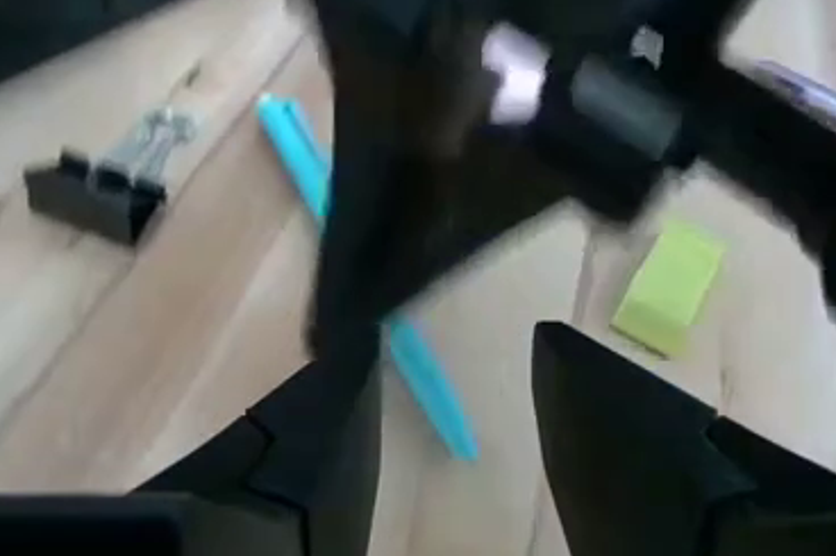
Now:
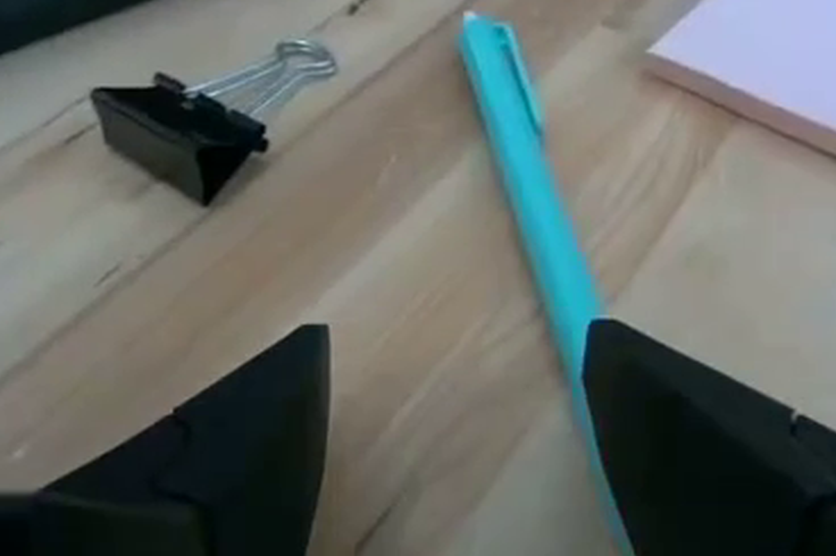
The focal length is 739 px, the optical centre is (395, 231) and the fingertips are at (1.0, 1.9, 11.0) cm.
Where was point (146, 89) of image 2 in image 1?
[59, 161]
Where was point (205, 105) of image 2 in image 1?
[111, 171]
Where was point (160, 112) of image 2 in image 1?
[87, 182]
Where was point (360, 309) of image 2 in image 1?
[263, 315]
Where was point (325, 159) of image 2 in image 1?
[207, 206]
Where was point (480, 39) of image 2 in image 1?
[276, 118]
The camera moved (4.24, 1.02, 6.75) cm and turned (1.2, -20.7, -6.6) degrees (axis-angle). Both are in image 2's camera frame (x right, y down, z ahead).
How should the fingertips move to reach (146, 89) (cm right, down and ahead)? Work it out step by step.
Same point in image 1: (59, 161)
Lens distortion: small
Corrected for the turn = (59, 161) rotated by (-1.2, 20.7, 6.6) degrees = (355, 162)
Shift in x = 355 - 146 = 209 px
Pixels from centre = 355 - 395 = -40 px
Depth = (focal length × move right - pixels from centre × move ahead) / shift = (739 × 4.24 - (-40) × 6.75) / 209 = (3133.36 - (-270)) / 209 = 3403.36 / 209 = 16.3 cm
Right of the camera = (x - centre x) × depth / focal length = (146 - 395) × 16.3 / 739 = -5.5 cm
Down from the camera = (y - centre y) × depth / focal length = (89 - 231) × 16.3 / 739 = -3.1 cm
Offset = (right, down, depth) - fingertips = (-5.5, -3.1, 16.3) - (1.0, 1.9, 11.0) = (-6.5, -5.0, 5.3) cm
Would closing now pinch that exact spot? no
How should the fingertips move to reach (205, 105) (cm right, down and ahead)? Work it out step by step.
Same point in image 1: (111, 171)
Lens distortion: small
Corrected for the turn = (111, 171) rotated by (-1.2, 20.7, 6.6) degrees = (398, 175)
Shift in x = 398 - 205 = 193 px
Pixels from centre = 398 - 395 = 3 px
Depth = (focal length × move right - pixels from centre × move ahead) / shift = (739 × 4.24 - 3 × 6.75) / 193 = (3133.36 - 20.25) / 193 = 3113.11 / 193 = 16.1 cm
Right of the camera = (x - centre x) × depth / focal length = (205 - 395) × 16.1 / 739 = -4.1 cm
Down from the camera = (y - centre y) × depth / focal length = (105 - 231) × 16.1 / 739 = -2.7 cm
Offset = (right, down, depth) - fingertips = (-4.1, -2.7, 16.1) - (1.0, 1.9, 11.0) = (-5.1, -4.6, 5.1) cm
Would closing now pinch that exact spot? no
